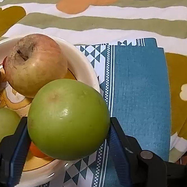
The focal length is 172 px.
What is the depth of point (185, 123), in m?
0.350
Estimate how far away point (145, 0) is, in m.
0.565
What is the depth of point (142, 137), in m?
0.165
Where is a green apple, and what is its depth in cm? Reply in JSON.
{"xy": [68, 119], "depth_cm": 8.6}
